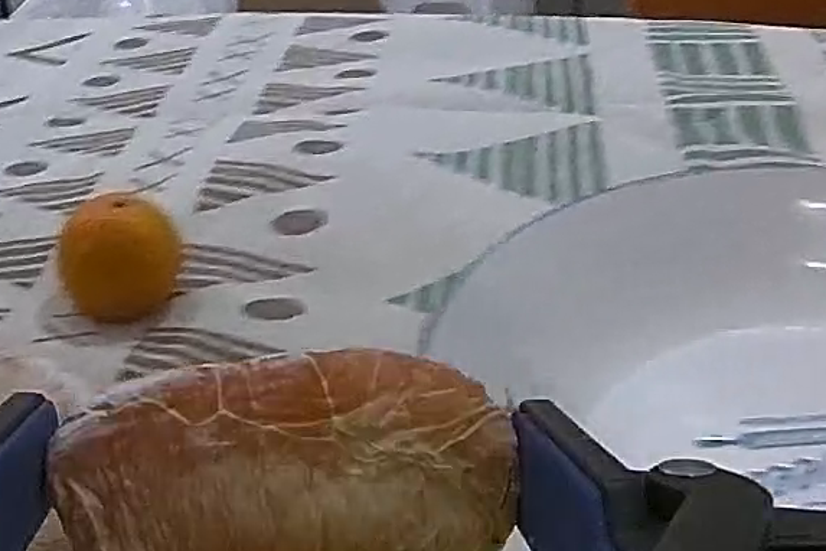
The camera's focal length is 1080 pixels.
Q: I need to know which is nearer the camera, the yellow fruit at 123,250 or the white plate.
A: white plate
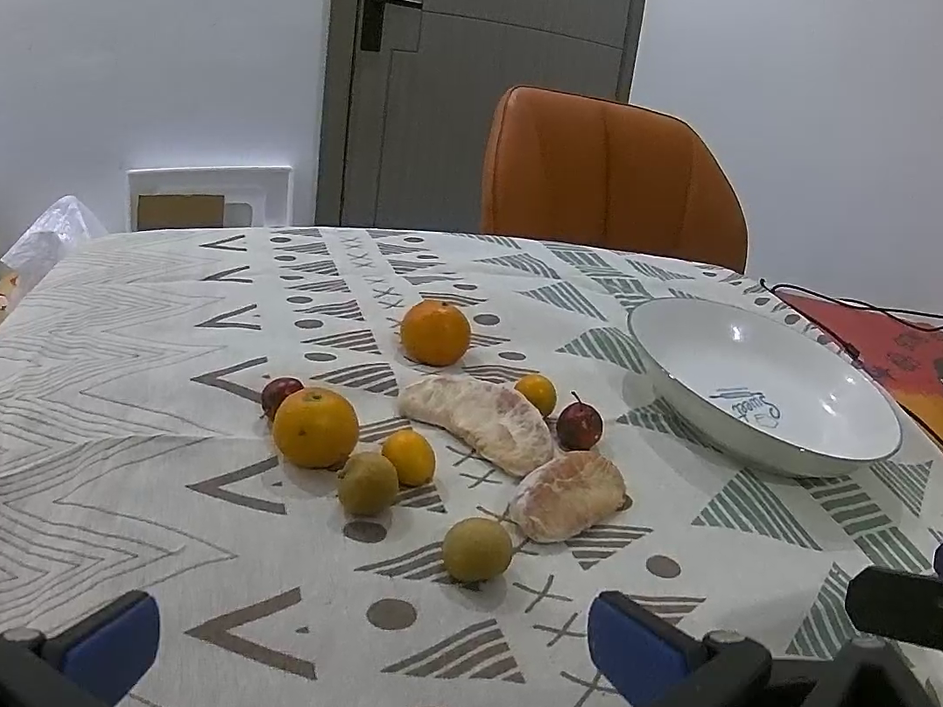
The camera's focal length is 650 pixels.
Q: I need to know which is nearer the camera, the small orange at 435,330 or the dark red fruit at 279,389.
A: dark red fruit
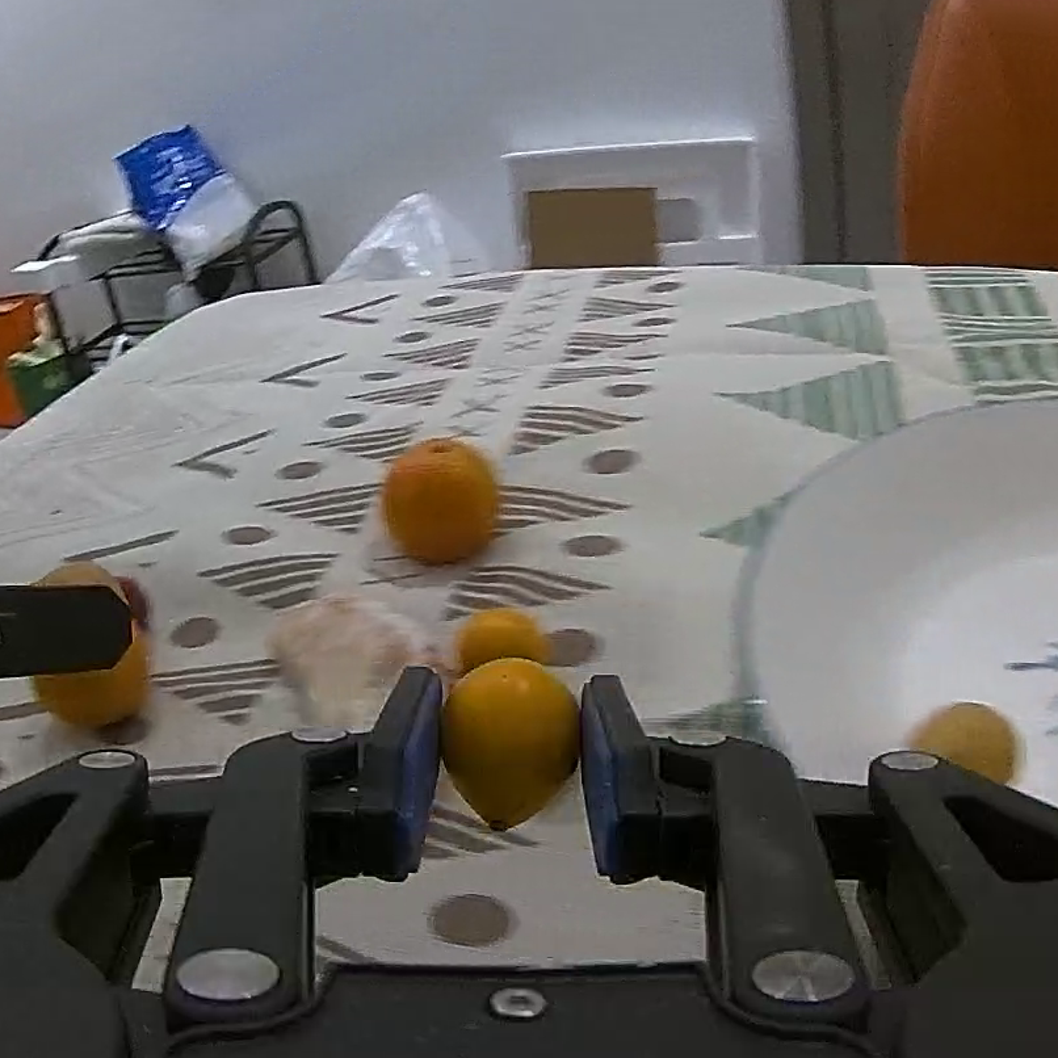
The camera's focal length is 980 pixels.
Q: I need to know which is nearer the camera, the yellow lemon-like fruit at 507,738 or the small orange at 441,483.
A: yellow lemon-like fruit
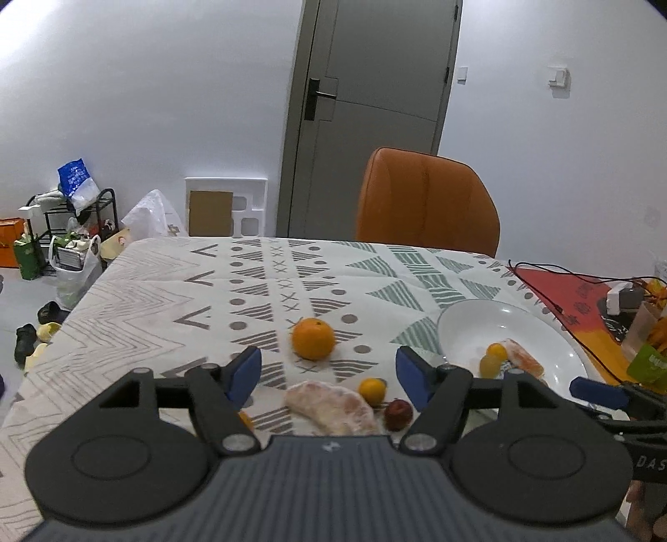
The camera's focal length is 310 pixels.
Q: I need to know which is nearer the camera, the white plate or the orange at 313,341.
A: orange
